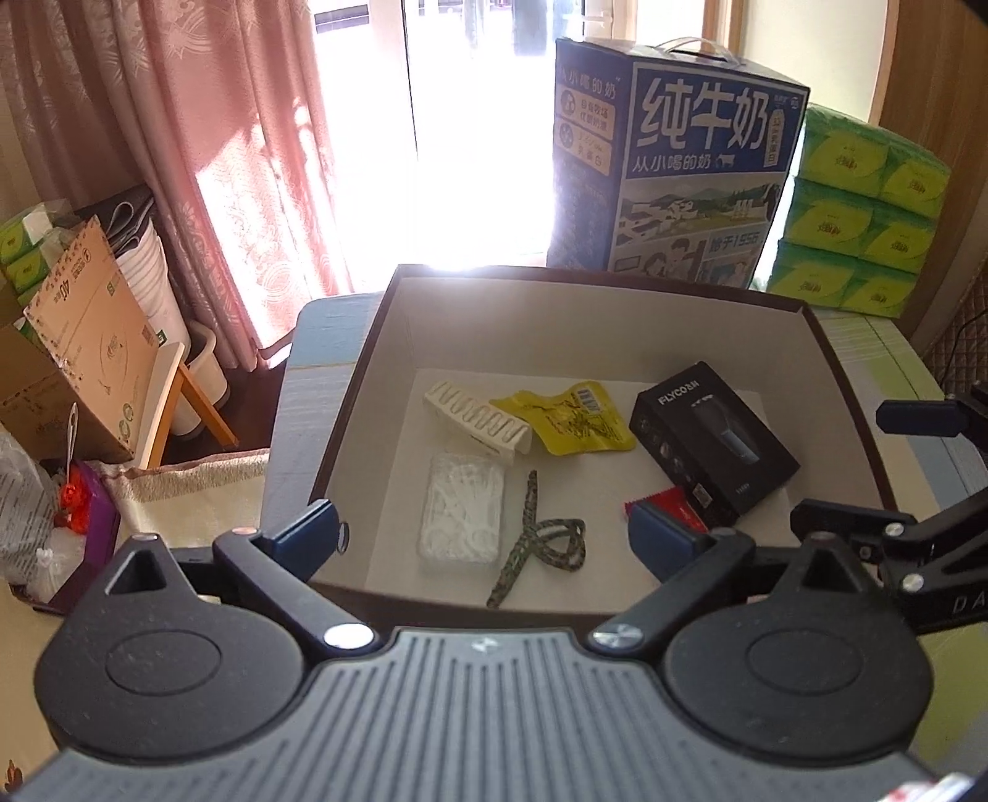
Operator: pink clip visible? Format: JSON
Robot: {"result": false}
Operator: Give a pixel on a tall blue milk carton, and its distance along the optical axis in mm. Format: JSON
Robot: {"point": [680, 167], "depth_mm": 294}
Operator: is the cream comb-like clip thinner than 42 mm across
Format: JSON
Robot: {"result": true}
